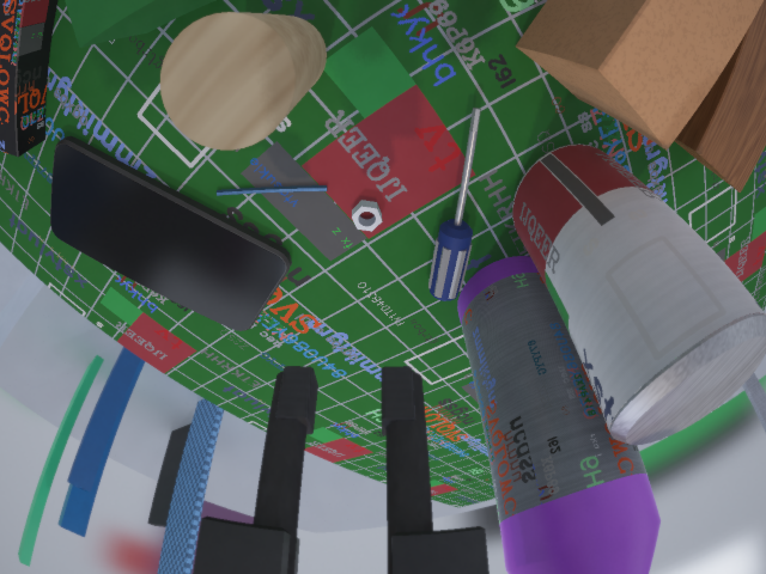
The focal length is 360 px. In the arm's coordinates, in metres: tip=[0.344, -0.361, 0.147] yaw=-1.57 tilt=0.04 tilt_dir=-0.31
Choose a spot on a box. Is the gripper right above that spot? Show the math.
Box: pixel (639, 55)
Going straight down, the gripper lands at: (356, 224)
Error right in the image: about 0.083 m
Error up in the image: about 0.098 m
Image right, in the arm's axes = (cos(yaw), sin(yaw)) = (cos(-1.57), sin(-1.57)) = (0.001, -1.000)
Image up, in the arm's axes = (-sin(yaw), cos(yaw)) = (1.000, 0.001)
Move = error right * image right + error up * image up = 0.083 * (0.001, -1.000) + 0.098 * (1.000, 0.001) = (0.098, -0.083) m
New position = tip + move = (0.344, -0.361) + (0.098, -0.083) = (0.442, -0.444) m
Length of the move = sqrt(0.098^2 + (-0.083)^2) = 0.128 m
Lined up (within 0.02 m)? 0.128 >= 0.02, so no
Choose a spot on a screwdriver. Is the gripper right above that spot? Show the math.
Screwdriver: pixel (455, 234)
Going straight down, the gripper lands at: (356, 224)
Error right in the image: about 0.047 m
Error up in the image: about 0.003 m
Image right, in the arm's axes = (cos(yaw), sin(yaw)) = (cos(-1.57), sin(-1.57)) = (0.001, -1.000)
Image up, in the arm's axes = (-sin(yaw), cos(yaw)) = (1.000, 0.001)
Move = error right * image right + error up * image up = 0.047 * (0.001, -1.000) + 0.003 * (1.000, 0.001) = (0.003, -0.047) m
New position = tip + move = (0.344, -0.361) + (0.003, -0.047) = (0.347, -0.408) m
Length of the move = sqrt(0.003^2 + (-0.047)^2) = 0.047 m
Lined up (within 0.02 m)? 0.047 >= 0.02, so no
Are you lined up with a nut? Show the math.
Nut: pixel (366, 223)
Going straight down, the gripper lands at: (356, 224)
Error right in the image: about 0.006 m
Error up in the image: about 0.003 m
Image right, in the arm's axes = (cos(yaw), sin(yaw)) = (cos(-1.57), sin(-1.57)) = (0.001, -1.000)
Image up, in the arm's axes = (-sin(yaw), cos(yaw)) = (1.000, 0.001)
Move = error right * image right + error up * image up = 0.006 * (0.001, -1.000) + 0.003 * (1.000, 0.001) = (0.003, -0.006) m
New position = tip + move = (0.344, -0.361) + (0.003, -0.006) = (0.347, -0.367) m
Length of the move = sqrt(0.003^2 + (-0.006)^2) = 0.007 m
Lined up (within 0.02 m)? 0.007 < 0.02, so yes
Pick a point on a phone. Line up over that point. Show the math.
Phone: pixel (162, 237)
Going straight down, the gripper lands at: (356, 224)
Error right in the image: about -0.106 m
Error up in the image: about 0.005 m, ignoring height (the point only appears below the landing spot because of the viewpoint)
Image right, in the arm's axes = (cos(yaw), sin(yaw)) = (cos(-1.57), sin(-1.57)) = (0.001, -1.000)
Image up, in the arm's axes = (-sin(yaw), cos(yaw)) = (1.000, 0.001)
Move = error right * image right + error up * image up = -0.106 * (0.001, -1.000) + 0.005 * (1.000, 0.001) = (0.005, 0.106) m
New position = tip + move = (0.344, -0.361) + (0.005, 0.106) = (0.349, -0.255) m
Length of the move = sqrt(0.005^2 + 0.106^2) = 0.106 m
Lined up to begin with (within 0.02 m)? 0.106 >= 0.02, so no
